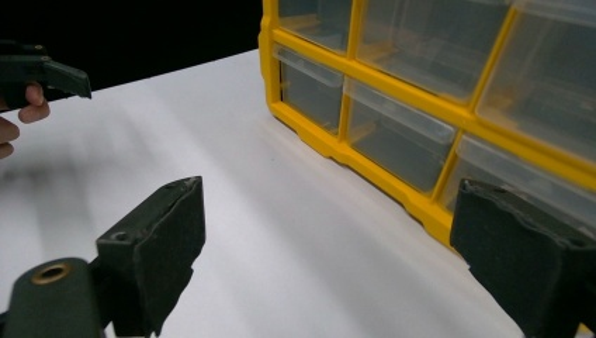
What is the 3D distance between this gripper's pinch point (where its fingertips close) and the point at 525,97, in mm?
160

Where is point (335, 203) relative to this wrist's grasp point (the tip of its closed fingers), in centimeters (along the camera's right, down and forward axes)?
(3.0, 2.9, 20.2)

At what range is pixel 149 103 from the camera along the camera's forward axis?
18.47 inches

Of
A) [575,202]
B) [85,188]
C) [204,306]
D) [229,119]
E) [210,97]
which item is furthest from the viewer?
[210,97]

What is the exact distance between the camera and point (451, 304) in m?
0.234

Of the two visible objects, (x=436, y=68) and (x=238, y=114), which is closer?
(x=436, y=68)

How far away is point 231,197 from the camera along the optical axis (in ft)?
1.052

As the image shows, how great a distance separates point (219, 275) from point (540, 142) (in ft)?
0.813

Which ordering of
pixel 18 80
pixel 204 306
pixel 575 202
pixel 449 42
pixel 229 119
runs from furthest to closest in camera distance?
pixel 229 119
pixel 18 80
pixel 204 306
pixel 449 42
pixel 575 202

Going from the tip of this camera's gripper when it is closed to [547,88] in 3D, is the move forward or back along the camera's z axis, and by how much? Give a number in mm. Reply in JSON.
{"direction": "forward", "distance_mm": 65}

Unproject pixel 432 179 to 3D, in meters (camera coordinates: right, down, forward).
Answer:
(0.121, 0.010, 0.274)

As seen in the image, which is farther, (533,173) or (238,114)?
(238,114)

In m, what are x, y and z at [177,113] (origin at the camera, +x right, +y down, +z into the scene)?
(-0.176, -0.081, 0.447)

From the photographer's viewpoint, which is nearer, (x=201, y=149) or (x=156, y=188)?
(x=156, y=188)

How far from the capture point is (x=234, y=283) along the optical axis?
0.248m

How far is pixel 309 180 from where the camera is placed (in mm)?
340

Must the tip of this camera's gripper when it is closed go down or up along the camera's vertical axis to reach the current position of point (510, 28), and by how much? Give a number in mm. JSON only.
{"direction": "up", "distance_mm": 90}

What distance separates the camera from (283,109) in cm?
41.1

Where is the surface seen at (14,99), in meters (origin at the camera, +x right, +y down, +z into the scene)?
(-0.259, -0.064, 0.279)

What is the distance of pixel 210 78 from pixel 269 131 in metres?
0.201

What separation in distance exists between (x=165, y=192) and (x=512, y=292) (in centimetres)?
9.1

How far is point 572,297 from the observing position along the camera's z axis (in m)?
0.062

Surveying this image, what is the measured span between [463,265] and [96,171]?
394 mm

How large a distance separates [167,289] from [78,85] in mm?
287

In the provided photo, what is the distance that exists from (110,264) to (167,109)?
0.438 meters

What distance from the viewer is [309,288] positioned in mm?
245

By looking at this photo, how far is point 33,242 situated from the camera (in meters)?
0.278
